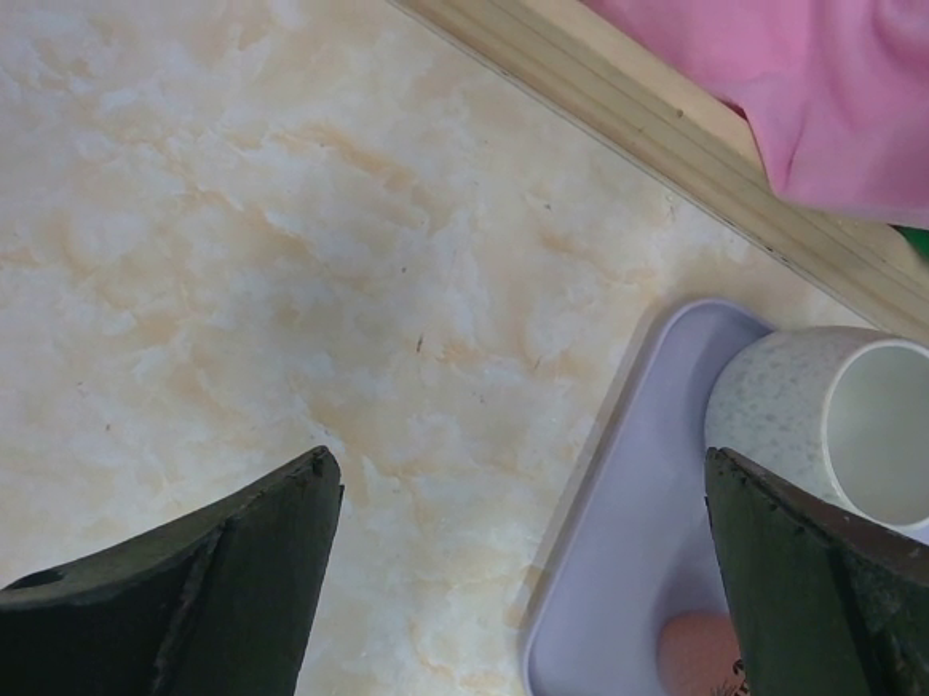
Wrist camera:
- What lateral correction lines the TCP up with the pale speckled cup at (853, 414)?
A. 6.3 in to the left
B. 6.3 in to the right
- B. 6.3 in to the right
- need to line the fingers up with the lavender tray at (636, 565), which way, left or right?
A. left
B. right
- B. right
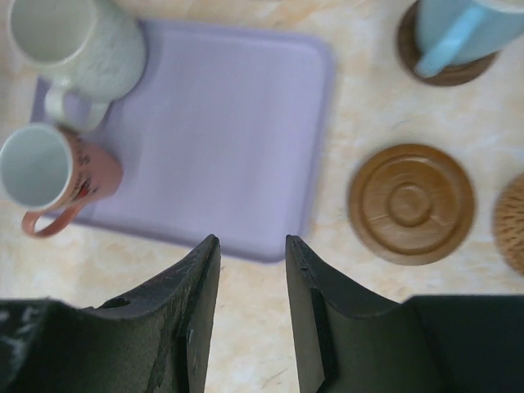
- What lateral correction lines the TCP up with the coaster at (412, 200)?
A. 5.5 in to the left
B. 5.5 in to the right
- B. 5.5 in to the right
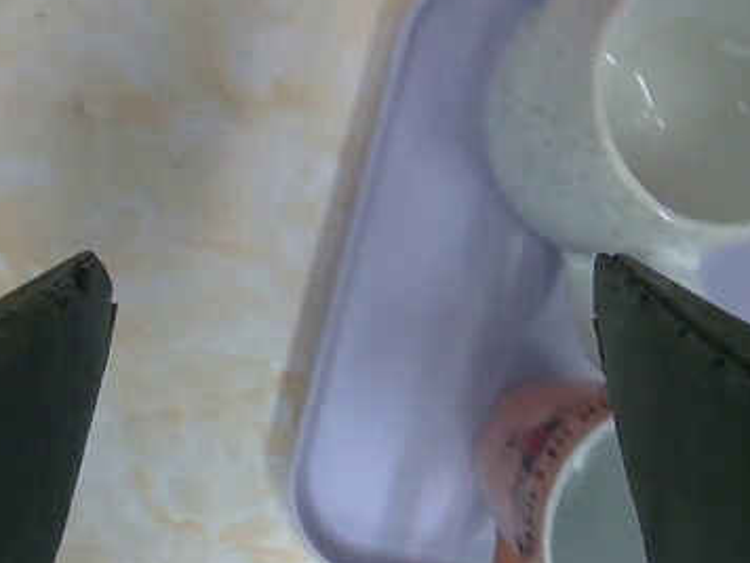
- What lateral correction lines the TCP up with the pale speckled cup at (662, 106)?
A. 4.6 in to the right
B. 4.6 in to the left
- A. 4.6 in to the right
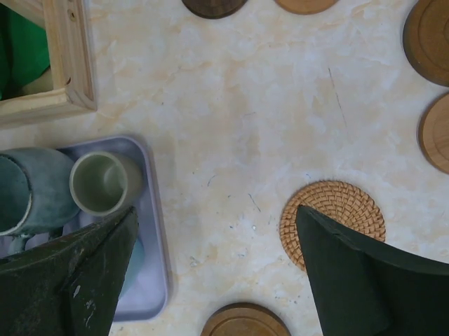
- What lateral correction lines the TCP up with the light wooden coaster at (433, 125)?
A. 8.4 in to the left
B. 8.4 in to the right
- B. 8.4 in to the right
